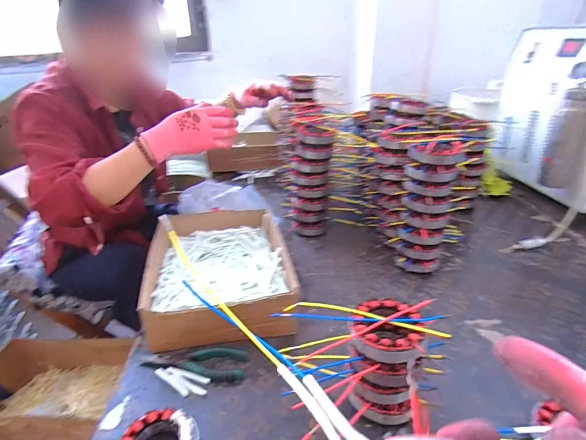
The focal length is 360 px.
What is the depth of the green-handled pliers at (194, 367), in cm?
53.0
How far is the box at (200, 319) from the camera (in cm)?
69.0
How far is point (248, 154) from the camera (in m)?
1.31
